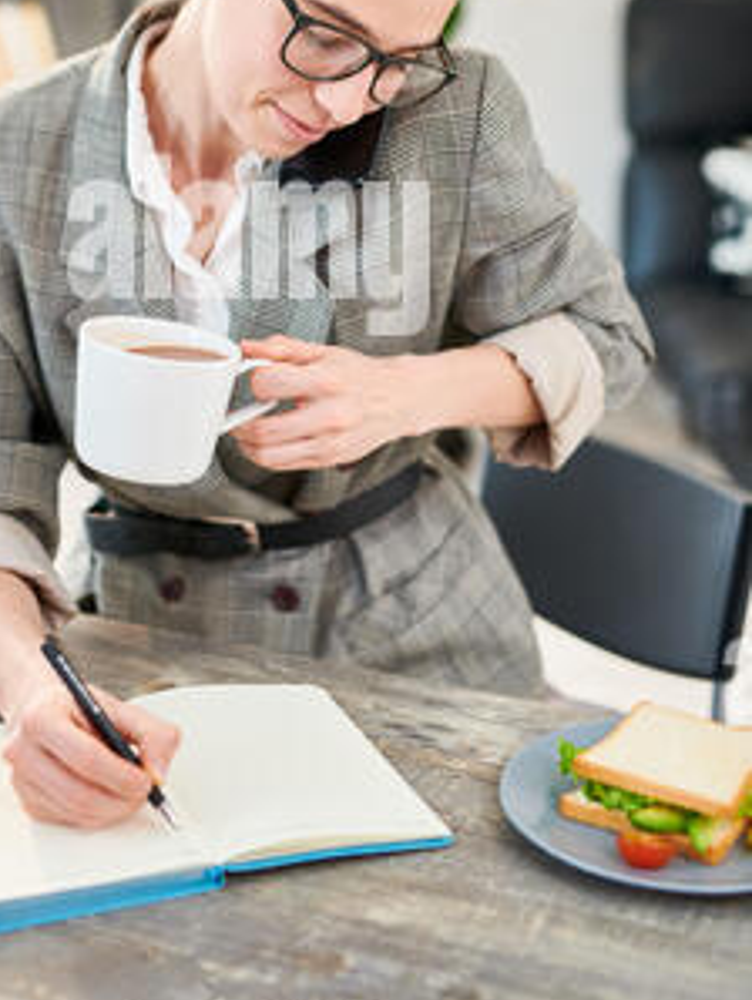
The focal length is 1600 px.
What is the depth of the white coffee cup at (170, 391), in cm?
97.9
